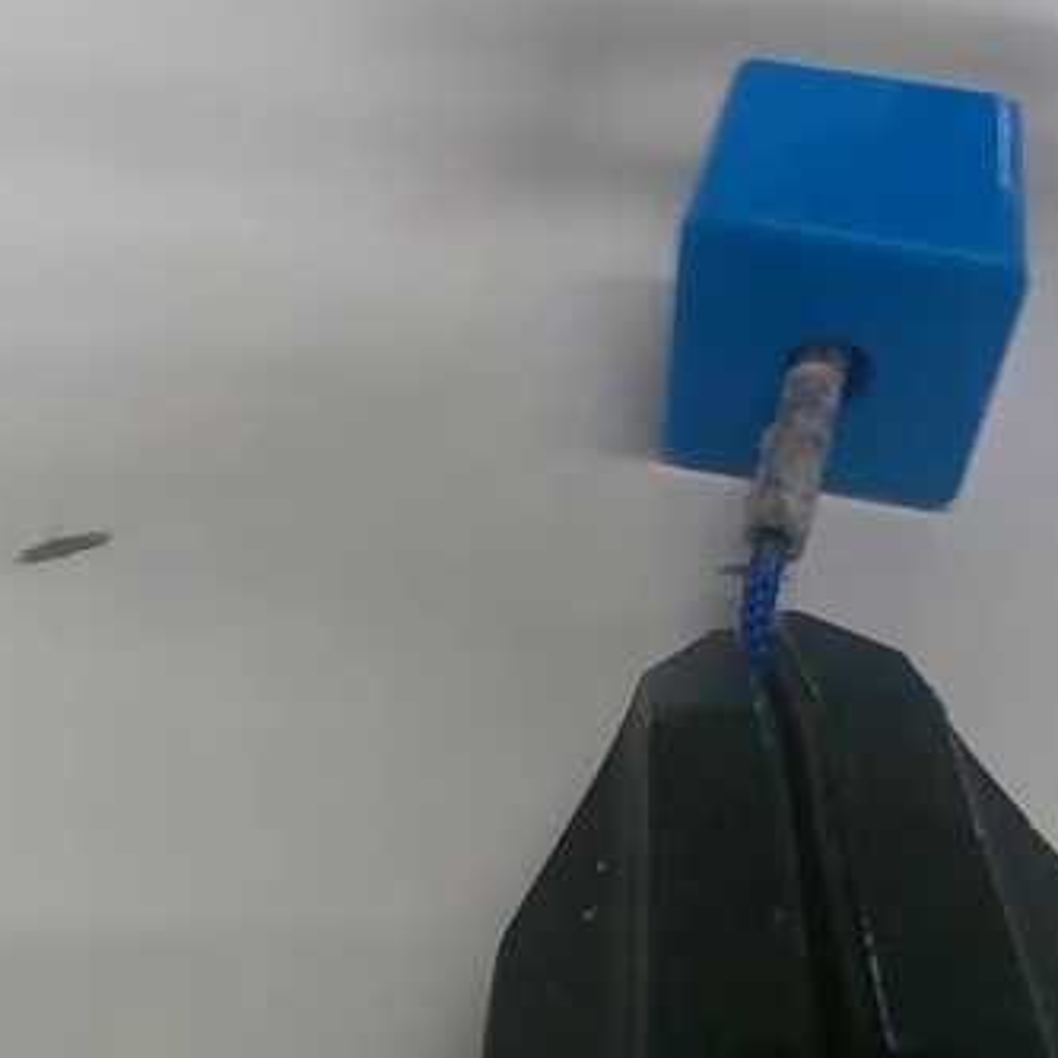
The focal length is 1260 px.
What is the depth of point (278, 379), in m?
0.13
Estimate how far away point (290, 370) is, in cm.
12.8
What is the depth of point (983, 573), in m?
0.12
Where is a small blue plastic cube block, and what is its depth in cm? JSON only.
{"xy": [856, 208], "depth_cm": 10.7}
